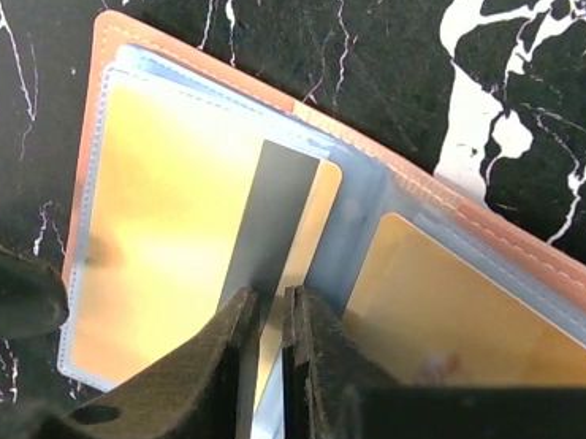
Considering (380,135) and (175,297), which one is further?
(175,297)

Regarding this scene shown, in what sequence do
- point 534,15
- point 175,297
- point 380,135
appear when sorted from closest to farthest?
point 534,15
point 380,135
point 175,297

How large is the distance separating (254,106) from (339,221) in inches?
1.23

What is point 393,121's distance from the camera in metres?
0.128

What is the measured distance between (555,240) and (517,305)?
0.051 ft

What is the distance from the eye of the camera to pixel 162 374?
0.090 m

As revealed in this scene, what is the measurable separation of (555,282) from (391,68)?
5.2 cm

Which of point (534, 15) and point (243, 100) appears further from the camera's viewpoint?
point (243, 100)

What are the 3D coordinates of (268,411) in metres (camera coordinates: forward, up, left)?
(0.165, -0.051, 0.006)

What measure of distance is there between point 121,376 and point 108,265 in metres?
0.033

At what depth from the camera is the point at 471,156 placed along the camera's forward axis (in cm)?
12.2

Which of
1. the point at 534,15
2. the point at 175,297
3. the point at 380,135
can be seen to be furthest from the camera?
the point at 175,297

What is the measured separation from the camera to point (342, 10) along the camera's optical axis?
0.127 m

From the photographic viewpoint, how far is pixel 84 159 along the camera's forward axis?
0.598ft

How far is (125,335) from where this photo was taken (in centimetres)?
16.6

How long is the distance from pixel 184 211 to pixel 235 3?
0.049m

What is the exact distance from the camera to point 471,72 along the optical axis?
0.117m

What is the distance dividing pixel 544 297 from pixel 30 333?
0.360ft

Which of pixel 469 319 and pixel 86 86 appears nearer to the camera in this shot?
pixel 469 319

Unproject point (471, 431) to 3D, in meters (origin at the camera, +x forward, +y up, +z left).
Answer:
(0.033, -0.011, -0.009)

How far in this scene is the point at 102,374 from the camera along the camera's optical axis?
17.3 cm

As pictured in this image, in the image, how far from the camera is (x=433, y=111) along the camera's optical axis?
0.123 m

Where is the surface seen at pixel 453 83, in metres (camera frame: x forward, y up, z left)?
(0.119, 0.026, -0.031)
